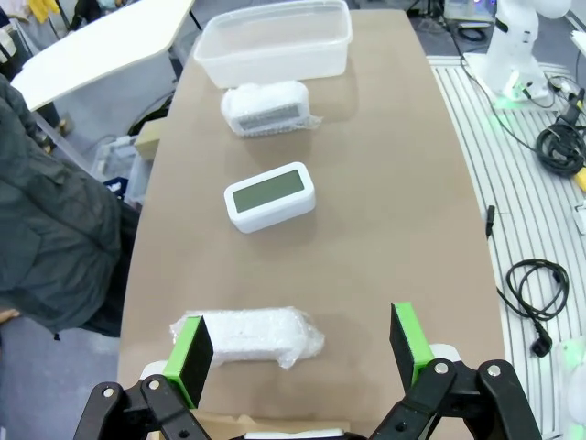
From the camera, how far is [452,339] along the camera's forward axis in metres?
0.41

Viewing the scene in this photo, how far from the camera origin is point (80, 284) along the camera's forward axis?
563mm

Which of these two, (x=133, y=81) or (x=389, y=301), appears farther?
(x=133, y=81)

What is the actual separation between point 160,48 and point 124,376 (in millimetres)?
887

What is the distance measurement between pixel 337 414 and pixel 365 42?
0.76 metres

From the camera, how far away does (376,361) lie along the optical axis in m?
0.42

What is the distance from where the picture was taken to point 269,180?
51.5cm

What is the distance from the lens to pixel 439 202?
50.2cm

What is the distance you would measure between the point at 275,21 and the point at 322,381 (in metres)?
0.77

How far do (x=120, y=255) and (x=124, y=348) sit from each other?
11.02 inches

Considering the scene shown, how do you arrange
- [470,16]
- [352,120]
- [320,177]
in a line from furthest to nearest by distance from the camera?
[470,16] > [352,120] > [320,177]

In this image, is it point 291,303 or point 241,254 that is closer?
point 291,303

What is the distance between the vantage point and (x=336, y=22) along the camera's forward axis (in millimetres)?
685

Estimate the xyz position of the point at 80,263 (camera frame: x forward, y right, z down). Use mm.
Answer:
(561, -425, 76)

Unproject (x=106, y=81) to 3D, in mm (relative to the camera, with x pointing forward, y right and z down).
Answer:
(2566, -1764, -1348)

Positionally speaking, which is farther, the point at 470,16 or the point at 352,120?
the point at 470,16

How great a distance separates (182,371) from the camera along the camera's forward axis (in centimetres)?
10.4

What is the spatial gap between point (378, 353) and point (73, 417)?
1784 millimetres

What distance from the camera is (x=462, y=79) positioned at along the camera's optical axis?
2.586ft

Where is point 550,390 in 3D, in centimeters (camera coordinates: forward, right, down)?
(44.0, 48.6, 31.3)

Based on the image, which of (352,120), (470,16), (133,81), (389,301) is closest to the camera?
(389,301)

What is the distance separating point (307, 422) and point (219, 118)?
582 millimetres

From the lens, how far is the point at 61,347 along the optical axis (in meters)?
1.48
